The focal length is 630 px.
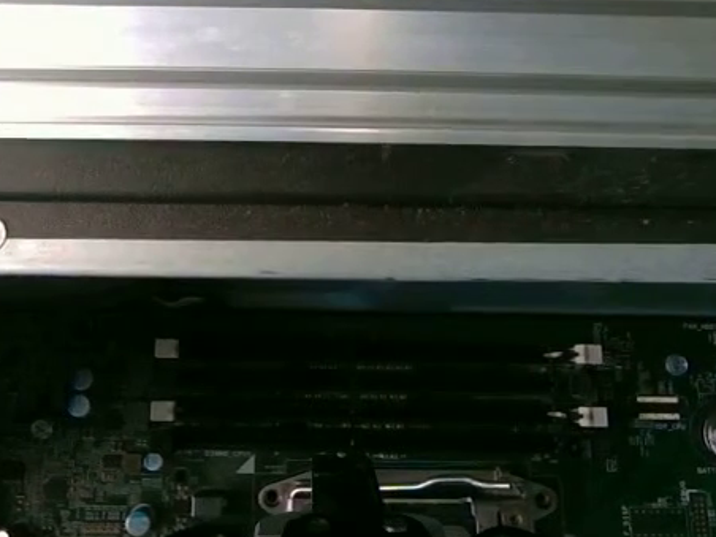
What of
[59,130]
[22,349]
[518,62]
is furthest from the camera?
[518,62]

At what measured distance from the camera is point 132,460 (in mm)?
214

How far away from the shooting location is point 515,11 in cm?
28.3

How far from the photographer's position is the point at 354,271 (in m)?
0.083

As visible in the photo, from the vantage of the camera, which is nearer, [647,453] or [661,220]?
[661,220]

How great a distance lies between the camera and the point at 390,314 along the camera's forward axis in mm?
233

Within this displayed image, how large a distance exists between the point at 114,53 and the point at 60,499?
18.4cm

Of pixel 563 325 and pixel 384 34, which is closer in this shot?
pixel 563 325

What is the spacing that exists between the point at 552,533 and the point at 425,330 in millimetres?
81

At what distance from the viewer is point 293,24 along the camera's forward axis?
0.274 m

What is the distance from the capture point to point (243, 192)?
0.082m

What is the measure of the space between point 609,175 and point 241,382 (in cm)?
16.4

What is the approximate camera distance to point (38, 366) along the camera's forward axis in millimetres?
218

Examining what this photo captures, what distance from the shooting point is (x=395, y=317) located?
233 millimetres

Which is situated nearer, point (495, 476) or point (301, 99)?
point (495, 476)

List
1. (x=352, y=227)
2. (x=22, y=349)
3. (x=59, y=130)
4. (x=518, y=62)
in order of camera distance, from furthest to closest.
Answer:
(x=518, y=62) > (x=59, y=130) > (x=22, y=349) > (x=352, y=227)

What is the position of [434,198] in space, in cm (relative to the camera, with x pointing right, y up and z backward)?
(1.0, 0.9, -8.5)

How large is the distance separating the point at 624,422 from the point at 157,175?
20.7 centimetres

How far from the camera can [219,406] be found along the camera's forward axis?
220 millimetres

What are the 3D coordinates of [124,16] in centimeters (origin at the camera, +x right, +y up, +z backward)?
(-10.5, 11.3, -26.8)

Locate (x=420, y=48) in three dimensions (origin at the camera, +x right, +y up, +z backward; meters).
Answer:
(0.028, 0.098, -0.277)

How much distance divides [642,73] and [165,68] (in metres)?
0.211

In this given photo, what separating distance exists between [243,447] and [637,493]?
0.139 metres
